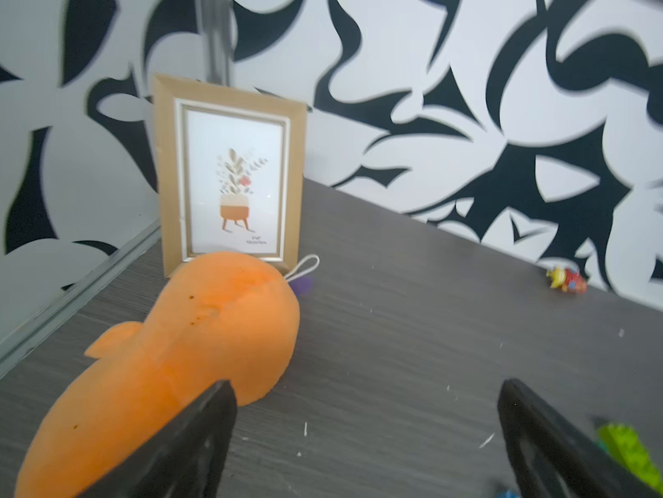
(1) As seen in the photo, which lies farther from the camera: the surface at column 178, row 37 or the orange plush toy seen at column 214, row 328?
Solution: the surface at column 178, row 37
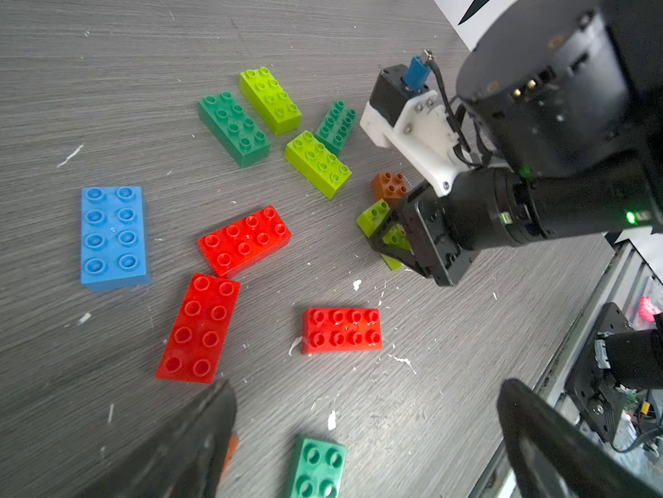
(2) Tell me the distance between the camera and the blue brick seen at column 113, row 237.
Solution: about 0.198 meters
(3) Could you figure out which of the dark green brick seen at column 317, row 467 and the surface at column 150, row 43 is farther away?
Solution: the surface at column 150, row 43
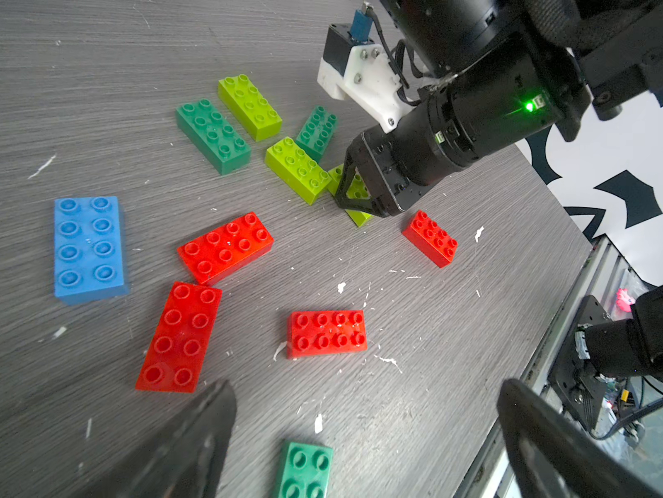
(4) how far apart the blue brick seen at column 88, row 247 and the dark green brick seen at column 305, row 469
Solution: about 0.194 meters
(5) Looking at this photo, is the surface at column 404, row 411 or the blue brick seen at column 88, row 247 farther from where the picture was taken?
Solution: the surface at column 404, row 411
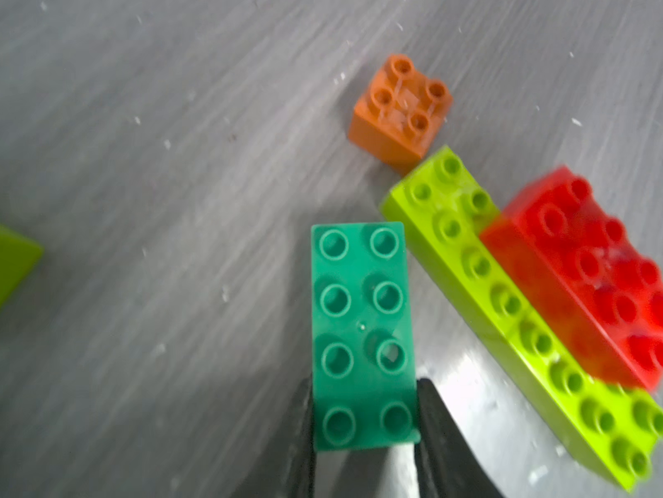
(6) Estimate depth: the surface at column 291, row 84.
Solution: about 0.124 meters
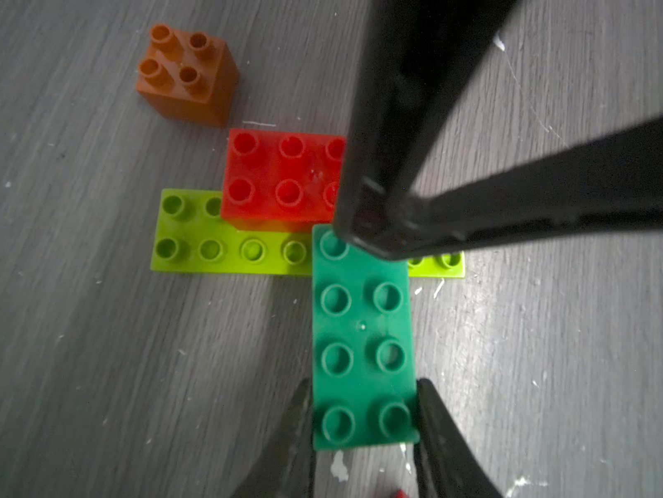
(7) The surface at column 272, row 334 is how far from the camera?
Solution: about 0.129 meters
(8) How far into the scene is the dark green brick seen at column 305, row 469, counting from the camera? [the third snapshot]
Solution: about 0.188 meters
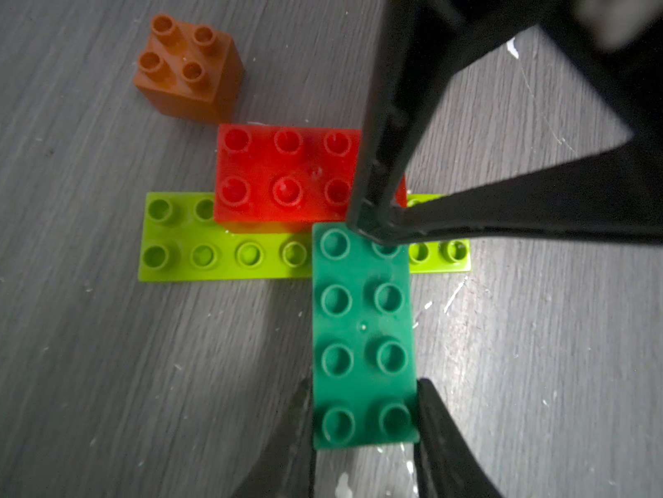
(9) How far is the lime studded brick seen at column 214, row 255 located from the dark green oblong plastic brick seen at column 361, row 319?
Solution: about 0.060 meters
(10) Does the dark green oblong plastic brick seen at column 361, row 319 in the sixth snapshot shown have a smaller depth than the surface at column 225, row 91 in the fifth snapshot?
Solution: yes
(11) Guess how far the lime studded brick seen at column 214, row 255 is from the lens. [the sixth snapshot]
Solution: about 0.109 meters
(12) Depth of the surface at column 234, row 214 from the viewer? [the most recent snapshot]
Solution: about 0.095 meters
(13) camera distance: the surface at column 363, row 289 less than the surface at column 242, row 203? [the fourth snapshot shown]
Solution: yes
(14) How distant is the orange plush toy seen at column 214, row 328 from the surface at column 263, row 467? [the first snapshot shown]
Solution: about 0.115 meters
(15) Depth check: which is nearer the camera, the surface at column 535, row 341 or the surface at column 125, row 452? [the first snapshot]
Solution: the surface at column 125, row 452
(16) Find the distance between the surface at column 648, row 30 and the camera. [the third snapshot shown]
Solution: about 0.097 meters
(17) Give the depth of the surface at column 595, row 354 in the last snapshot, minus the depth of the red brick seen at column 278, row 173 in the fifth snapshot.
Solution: 0.025 meters
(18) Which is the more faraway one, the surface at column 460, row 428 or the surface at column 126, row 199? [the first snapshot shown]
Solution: the surface at column 126, row 199
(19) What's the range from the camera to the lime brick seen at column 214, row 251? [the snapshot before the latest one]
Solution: about 0.116 meters
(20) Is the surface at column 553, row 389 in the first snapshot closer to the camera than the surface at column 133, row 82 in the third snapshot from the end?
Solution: no
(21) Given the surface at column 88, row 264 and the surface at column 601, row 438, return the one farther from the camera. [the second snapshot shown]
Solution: the surface at column 601, row 438
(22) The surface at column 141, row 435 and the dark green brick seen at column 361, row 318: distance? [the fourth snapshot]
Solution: about 0.076 meters
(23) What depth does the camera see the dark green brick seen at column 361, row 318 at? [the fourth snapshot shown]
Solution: about 0.088 meters
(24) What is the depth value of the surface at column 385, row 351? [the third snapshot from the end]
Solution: about 0.087 meters
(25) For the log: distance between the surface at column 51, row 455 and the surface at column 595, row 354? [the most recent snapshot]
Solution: about 0.231 meters
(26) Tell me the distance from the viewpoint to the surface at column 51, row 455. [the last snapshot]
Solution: about 0.115 meters
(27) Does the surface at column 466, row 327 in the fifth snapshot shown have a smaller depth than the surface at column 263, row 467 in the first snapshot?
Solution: yes
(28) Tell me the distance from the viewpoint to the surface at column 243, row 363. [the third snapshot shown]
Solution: about 0.220 meters
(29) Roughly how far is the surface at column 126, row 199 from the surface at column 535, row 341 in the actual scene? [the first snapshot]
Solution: about 0.582 meters
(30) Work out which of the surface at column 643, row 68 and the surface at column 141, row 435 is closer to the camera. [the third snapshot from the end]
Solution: the surface at column 141, row 435
